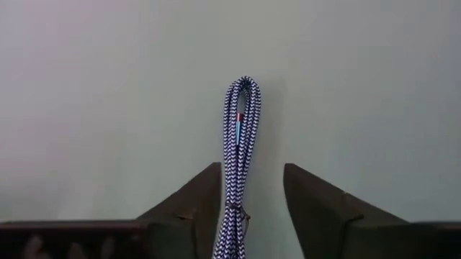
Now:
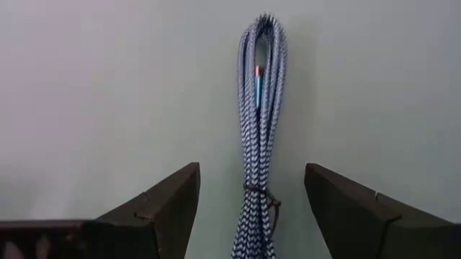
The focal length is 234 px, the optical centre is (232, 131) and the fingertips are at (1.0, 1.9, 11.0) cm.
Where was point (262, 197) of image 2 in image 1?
[237, 212]
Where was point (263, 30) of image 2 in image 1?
[244, 86]
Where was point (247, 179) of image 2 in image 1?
[227, 196]
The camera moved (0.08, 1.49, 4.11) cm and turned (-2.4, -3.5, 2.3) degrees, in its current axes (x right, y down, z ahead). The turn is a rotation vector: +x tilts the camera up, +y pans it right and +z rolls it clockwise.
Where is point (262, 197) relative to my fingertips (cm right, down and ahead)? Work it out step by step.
Same point in image 1: (237, 212)
Lens distortion: small
Corrected for the turn = (237, 212) rotated by (2.4, 3.5, -2.3) degrees = (254, 201)
Shift in x = 254 - 262 = -8 px, too small to triangulate
Depth ≈ 10.6 cm
Right of the camera = (x - centre x) * depth / focal length = (262 - 232) * 10.6 / 234 = 1.4 cm
Down from the camera = (y - centre y) * depth / focal length = (197 - 131) * 10.6 / 234 = 3.0 cm
Offset = (right, down, depth) - fingertips = (1.4, 3.0, 10.6) - (1.0, 1.9, 11.0) = (0.4, 1.1, -0.4) cm
Would closing now pinch that exact spot? yes
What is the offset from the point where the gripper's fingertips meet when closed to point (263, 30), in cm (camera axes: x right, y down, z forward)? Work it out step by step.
Same point in image 1: (244, 86)
Lens distortion: small
Corrected for the turn = (244, 86) rotated by (2.4, 3.5, -2.3) degrees = (257, 75)
Shift in y = 75 - 30 = 45 px
Pixels from centre = 75 - 131 = -56 px
Depth = (focal length * move down - pixels from centre * move ahead) / shift = (234 * 1.49 - (-56) * 4.11) / 45 = (348.66 - (-230.16)) / 45 = 578.82 / 45 = 12.9 cm
Right of the camera = (x - centre x) * depth / focal length = (263 - 232) * 12.9 / 234 = 1.7 cm
Down from the camera = (y - centre y) * depth / focal length = (30 - 131) * 12.9 / 234 = -5.6 cm
Offset = (right, down, depth) - fingertips = (1.7, -5.6, 12.9) - (1.0, 1.9, 11.0) = (0.7, -7.5, 1.9) cm
Would closing now pinch that exact spot? no
